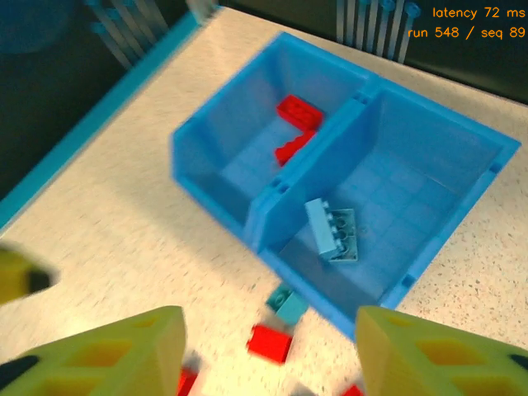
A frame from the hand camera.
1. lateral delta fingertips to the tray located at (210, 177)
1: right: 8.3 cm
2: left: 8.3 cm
2
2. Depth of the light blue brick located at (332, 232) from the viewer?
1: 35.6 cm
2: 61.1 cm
1
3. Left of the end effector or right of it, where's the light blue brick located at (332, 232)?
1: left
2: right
2
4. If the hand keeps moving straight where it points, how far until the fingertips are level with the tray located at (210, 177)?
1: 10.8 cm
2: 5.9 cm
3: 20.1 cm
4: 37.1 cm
4
